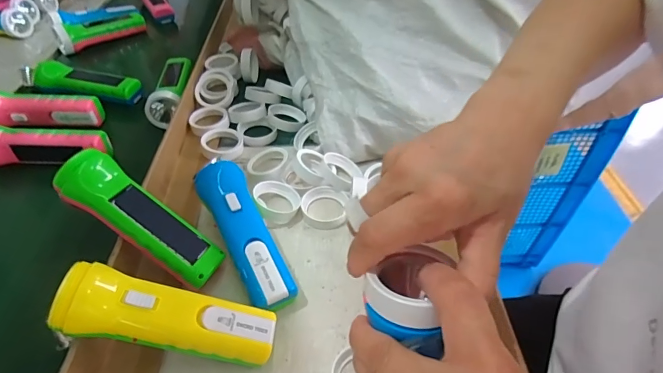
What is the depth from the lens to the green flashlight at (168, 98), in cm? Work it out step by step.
Edges: (183, 57), (152, 124)
Physical span across the line of sight ~ 11.4 cm
Span in the image = sqrt((183 - 152)**2 + (124 - 57)**2) = 74 px
Focal length ~ 400 px
Depth = focal length * physical span / span in the image = 400 * 11.4 / 74 = 61.6 cm
